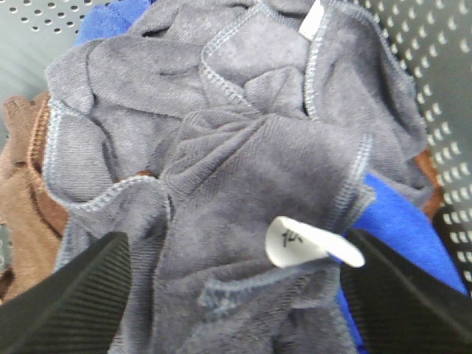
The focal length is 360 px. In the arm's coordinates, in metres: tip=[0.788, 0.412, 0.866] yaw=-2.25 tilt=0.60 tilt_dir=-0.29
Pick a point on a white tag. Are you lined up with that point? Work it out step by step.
White tag: at (296, 243)
Going straight down, the gripper lands at: (252, 251)
Gap right in the image ≈ 0.020 m
Gap up in the image ≈ 0.005 m
Image right, in the arm's axes = (cos(yaw), sin(yaw)) = (cos(-2.25), sin(-2.25)) = (-0.628, -0.778)
Image up, in the arm's axes = (-sin(yaw), cos(yaw)) = (0.778, -0.628)
Move = gap right × image right + gap up × image up = 0.020 × (-0.628, -0.778) + 0.005 × (0.778, -0.628) = (-0.009, -0.019) m
Goal = tip + move = (0.788, 0.412) + (-0.009, -0.019) = (0.779, 0.393) m
Length of the move = √((-0.009)² + (-0.019)²) = 0.021 m
Lined up (within 0.02 m)? 0.021 ≥ 0.02, so no
